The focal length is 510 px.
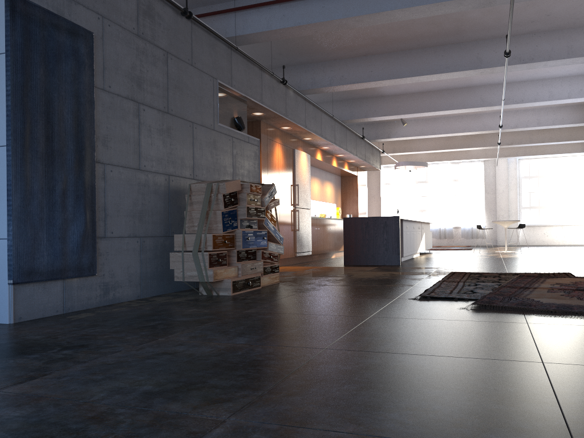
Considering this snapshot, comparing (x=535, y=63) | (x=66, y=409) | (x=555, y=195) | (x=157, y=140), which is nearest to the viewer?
(x=66, y=409)

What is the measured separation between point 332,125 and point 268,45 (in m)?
3.16

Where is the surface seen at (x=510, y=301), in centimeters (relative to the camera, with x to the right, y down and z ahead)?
(170, 62, 436)

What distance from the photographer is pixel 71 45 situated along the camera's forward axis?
14.2 feet

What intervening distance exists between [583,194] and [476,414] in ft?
73.5

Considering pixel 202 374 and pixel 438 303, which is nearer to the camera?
pixel 202 374

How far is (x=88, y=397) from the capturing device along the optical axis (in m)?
2.01

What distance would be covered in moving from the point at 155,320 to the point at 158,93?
2811 millimetres

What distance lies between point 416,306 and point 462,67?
6.04 m

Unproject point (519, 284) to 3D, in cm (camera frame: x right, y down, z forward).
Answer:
(233, 61, 572)

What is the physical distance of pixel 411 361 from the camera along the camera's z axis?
2.50m

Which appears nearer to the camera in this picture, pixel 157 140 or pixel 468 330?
pixel 468 330

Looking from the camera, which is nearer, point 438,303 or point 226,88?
point 438,303

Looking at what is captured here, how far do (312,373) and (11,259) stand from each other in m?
2.74

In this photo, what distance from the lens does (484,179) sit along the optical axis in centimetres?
2243

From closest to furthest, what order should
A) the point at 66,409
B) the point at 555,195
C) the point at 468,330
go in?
the point at 66,409, the point at 468,330, the point at 555,195

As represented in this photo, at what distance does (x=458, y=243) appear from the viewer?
74.4 feet

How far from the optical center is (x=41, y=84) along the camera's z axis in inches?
159

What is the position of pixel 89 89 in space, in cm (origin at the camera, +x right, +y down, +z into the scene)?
(-202, -126, 455)

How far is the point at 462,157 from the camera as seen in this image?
20.0 metres

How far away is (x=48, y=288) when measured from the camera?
413cm

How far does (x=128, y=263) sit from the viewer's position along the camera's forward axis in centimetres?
504

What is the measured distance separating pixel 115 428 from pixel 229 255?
4.09 metres
